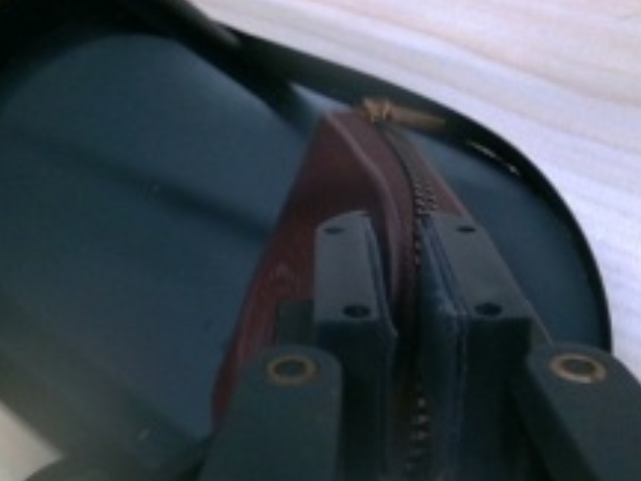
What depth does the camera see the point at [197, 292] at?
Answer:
23.6 centimeters, roughly.
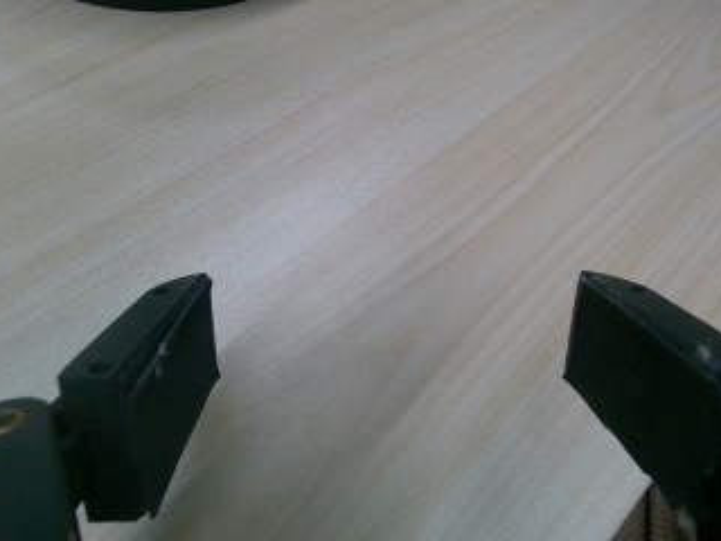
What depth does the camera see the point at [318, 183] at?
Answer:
14.6 centimeters, roughly.
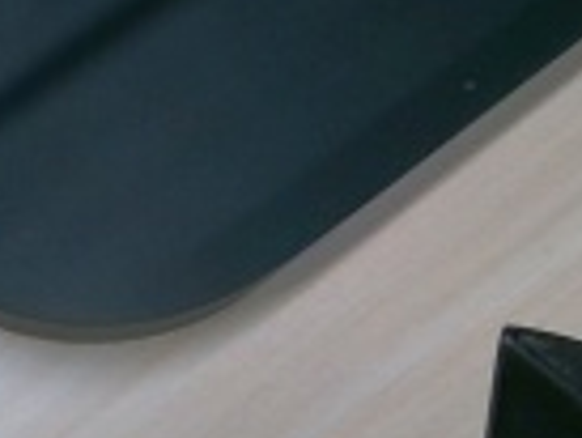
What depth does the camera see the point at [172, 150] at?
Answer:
26.1 centimeters, roughly.
